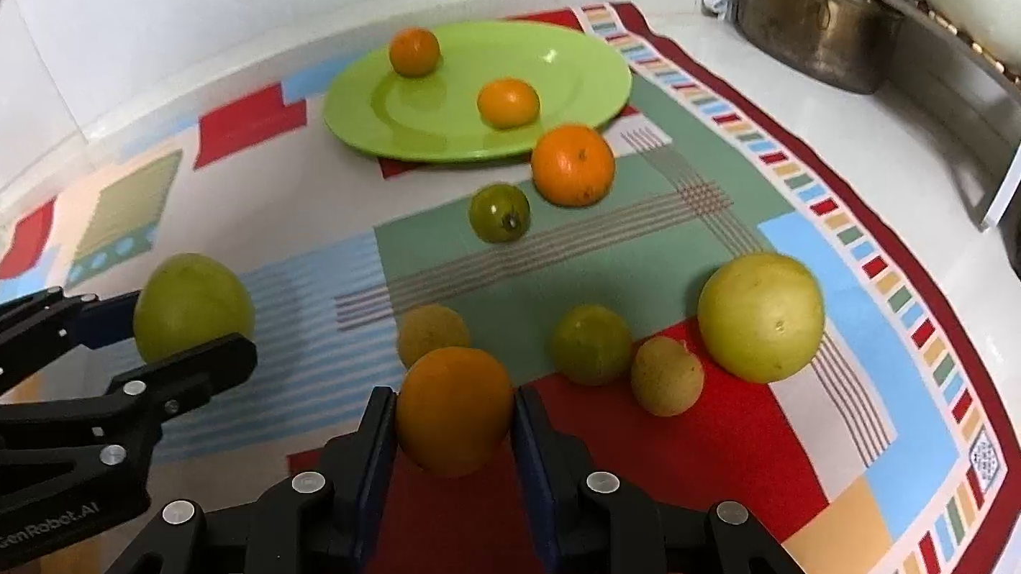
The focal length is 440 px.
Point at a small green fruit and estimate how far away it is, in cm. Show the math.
Position in the image: (498, 212)
Endpoints: (468, 213), (530, 213)
Span in the image = 530 - 468 = 62 px
True span: about 2.8 cm
Distance from the camera = focal length * true span / span in the image = 440 * 2.8 / 62 = 19.9 cm
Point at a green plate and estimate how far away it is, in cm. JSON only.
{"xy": [432, 124], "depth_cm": 28.0}
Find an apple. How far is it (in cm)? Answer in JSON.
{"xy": [191, 301], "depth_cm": 13.3}
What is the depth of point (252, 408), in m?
0.171
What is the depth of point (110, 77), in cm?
30.4
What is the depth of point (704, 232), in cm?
19.6
